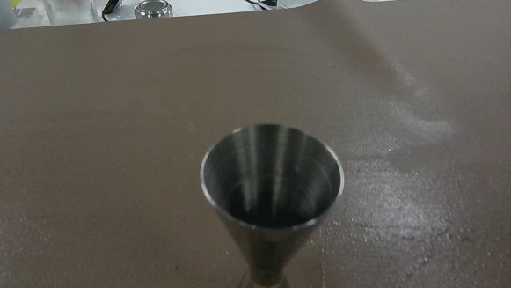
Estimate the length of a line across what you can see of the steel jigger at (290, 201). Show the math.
Actual span ≈ 4.1 cm
Edge pixels: (224, 223), (343, 184)
Span in pixels = √((343 − 224)² + (223 − 184)²) = 125 px
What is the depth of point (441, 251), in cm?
23.7
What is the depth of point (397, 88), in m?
0.365
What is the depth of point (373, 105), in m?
0.347
